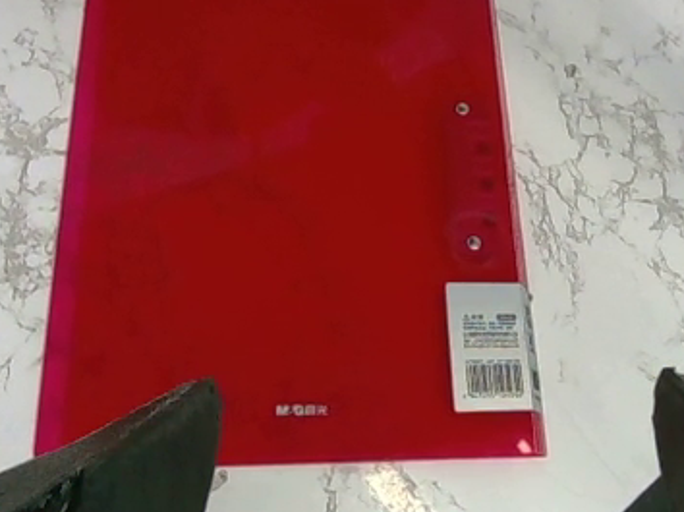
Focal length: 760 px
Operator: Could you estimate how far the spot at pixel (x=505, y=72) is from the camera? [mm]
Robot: Looks like 482 millimeters.
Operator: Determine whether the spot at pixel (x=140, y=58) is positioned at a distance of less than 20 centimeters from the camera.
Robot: Nope
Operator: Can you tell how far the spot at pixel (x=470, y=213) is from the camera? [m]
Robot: Around 0.43 meters.
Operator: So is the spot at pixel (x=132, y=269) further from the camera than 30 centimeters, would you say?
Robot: Yep
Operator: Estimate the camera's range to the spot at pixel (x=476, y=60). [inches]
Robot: Around 19 inches.
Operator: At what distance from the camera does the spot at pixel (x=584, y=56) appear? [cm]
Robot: The spot at pixel (x=584, y=56) sits about 50 centimeters away.
